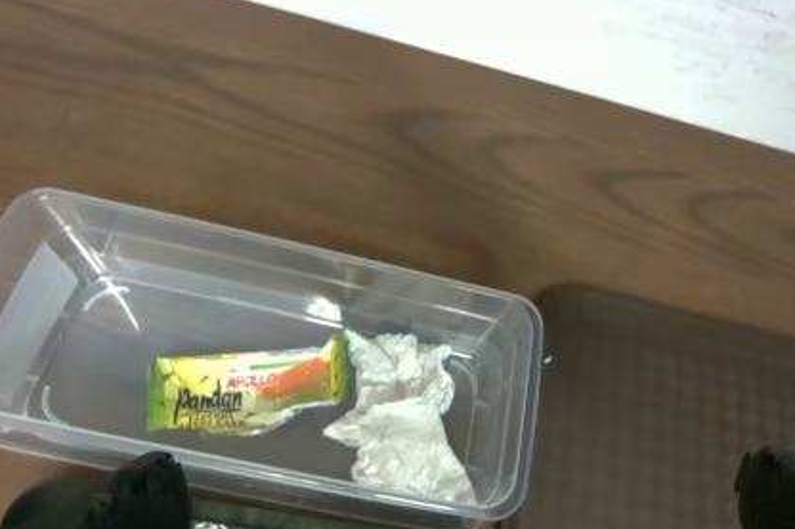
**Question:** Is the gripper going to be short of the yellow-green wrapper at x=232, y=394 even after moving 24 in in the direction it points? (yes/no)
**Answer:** No.

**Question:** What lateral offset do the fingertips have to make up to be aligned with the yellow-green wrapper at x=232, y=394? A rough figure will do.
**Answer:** Left by 6 in.

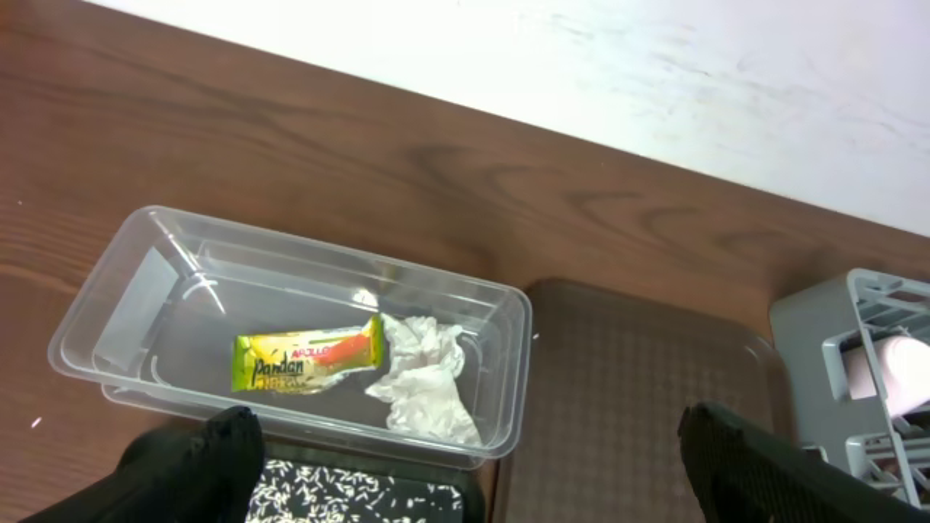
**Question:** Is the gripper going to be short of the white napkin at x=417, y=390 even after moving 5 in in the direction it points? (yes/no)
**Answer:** Yes.

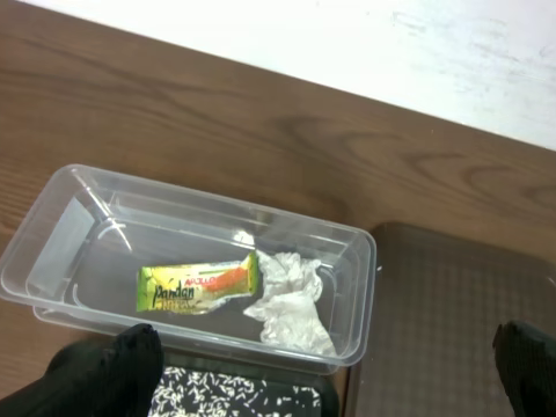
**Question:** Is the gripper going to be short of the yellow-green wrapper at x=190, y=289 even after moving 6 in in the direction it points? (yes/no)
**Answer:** Yes.

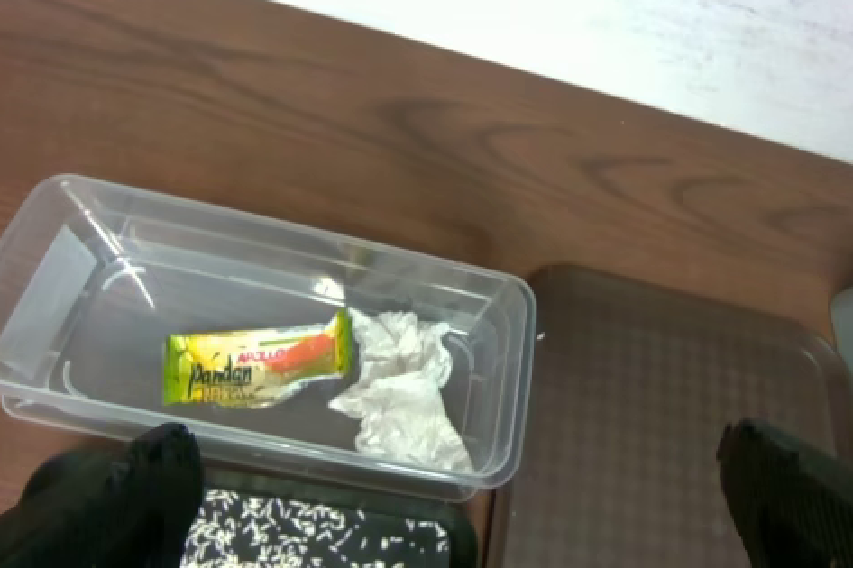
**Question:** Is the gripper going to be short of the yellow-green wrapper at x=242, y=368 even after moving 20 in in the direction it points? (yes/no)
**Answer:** No.

